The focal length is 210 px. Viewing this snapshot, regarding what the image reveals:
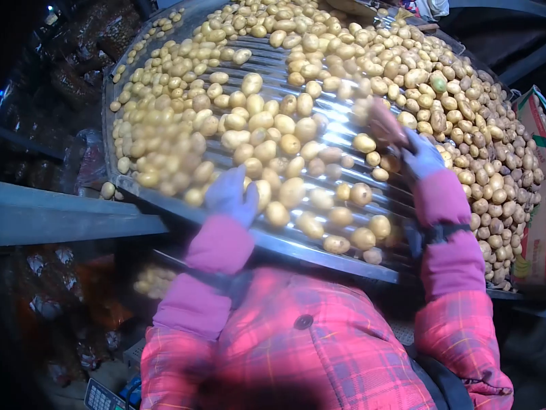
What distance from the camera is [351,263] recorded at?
0.366 meters

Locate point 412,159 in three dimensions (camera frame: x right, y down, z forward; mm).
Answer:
(247, -82, 310)

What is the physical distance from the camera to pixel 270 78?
47.4 cm

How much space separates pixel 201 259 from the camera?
0.298 m

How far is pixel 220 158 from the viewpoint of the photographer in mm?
457

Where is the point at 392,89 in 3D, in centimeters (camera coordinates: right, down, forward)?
(29.8, -30.1, 41.6)

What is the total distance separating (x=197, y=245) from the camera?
317 millimetres

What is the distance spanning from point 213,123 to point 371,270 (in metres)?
0.446

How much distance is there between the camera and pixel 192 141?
42.9 cm

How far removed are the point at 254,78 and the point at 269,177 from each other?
0.252 m

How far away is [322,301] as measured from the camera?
208 mm

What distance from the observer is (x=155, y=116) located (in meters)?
0.426

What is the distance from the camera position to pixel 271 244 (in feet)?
1.294

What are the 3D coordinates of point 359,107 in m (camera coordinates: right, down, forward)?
(0.184, -0.216, 0.397)

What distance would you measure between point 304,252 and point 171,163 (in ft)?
1.106
